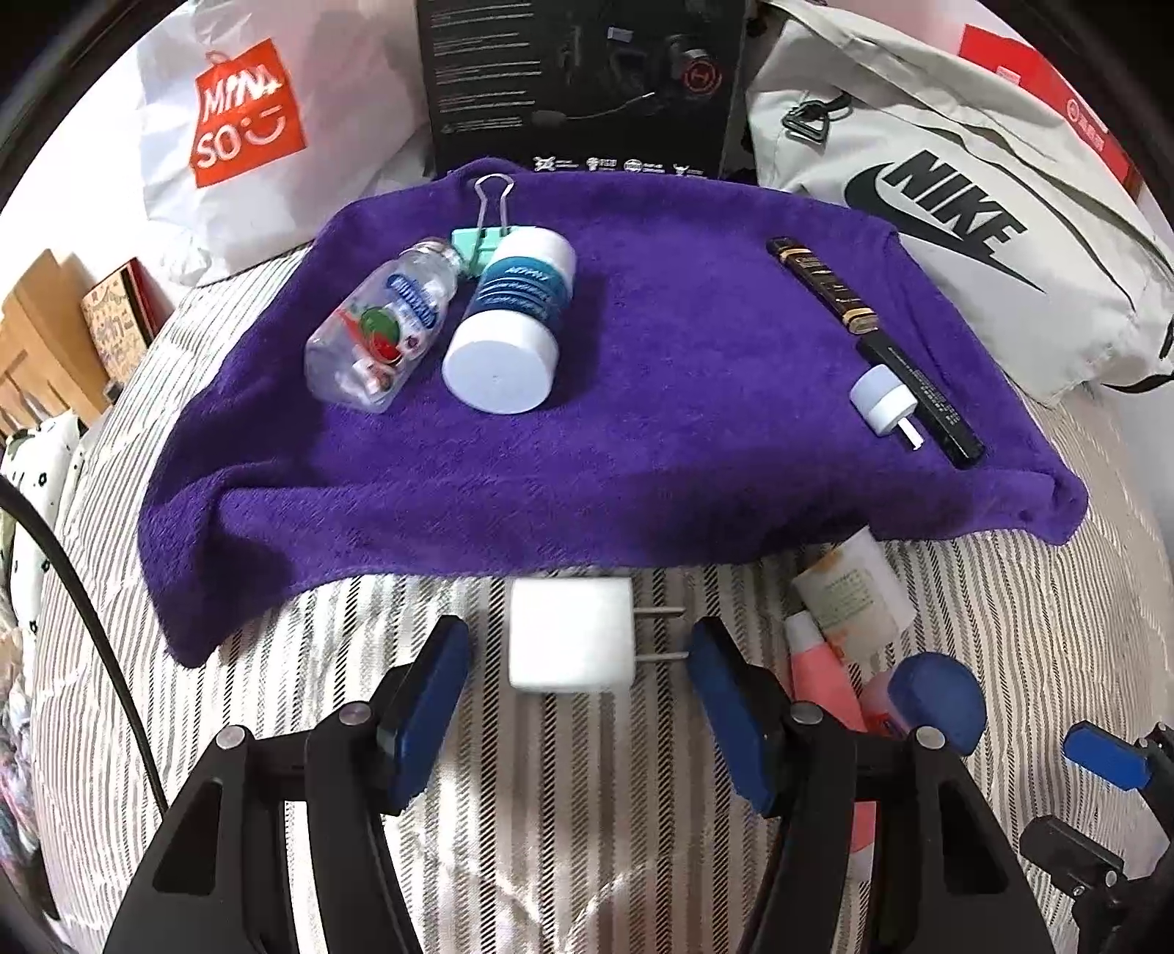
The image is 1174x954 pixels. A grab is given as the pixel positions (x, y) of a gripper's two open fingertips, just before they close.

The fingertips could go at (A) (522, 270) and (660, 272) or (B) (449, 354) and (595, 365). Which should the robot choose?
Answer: B

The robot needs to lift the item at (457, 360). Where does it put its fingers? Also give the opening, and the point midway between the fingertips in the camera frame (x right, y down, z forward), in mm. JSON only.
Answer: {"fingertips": [[451, 331], [610, 334]], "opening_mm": 64, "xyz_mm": [-20, -69, 165]}

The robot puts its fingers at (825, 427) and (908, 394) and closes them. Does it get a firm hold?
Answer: Yes

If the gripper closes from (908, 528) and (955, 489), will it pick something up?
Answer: No

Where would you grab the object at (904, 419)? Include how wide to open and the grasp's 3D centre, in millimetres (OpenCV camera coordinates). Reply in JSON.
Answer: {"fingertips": [[828, 389], [928, 459]], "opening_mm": 52, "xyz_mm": [120, -34, 150]}

